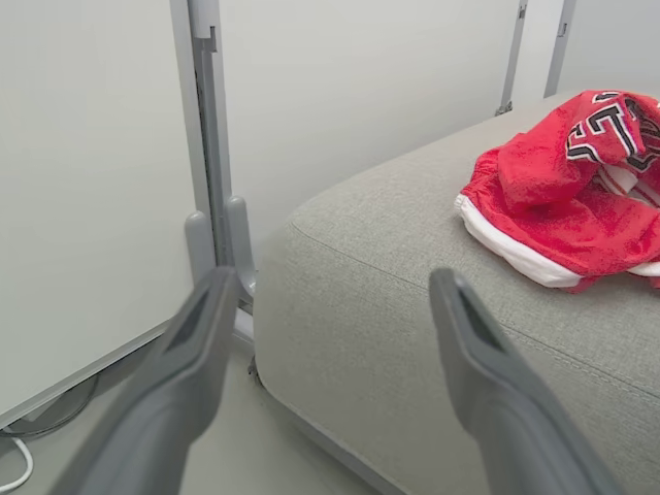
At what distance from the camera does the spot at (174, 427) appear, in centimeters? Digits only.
7.7
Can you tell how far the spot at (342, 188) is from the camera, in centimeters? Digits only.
61.2
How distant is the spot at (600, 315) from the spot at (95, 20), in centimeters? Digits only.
60.6
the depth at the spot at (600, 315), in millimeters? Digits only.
374
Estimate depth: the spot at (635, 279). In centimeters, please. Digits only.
39.4
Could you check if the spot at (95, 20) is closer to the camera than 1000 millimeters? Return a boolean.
true
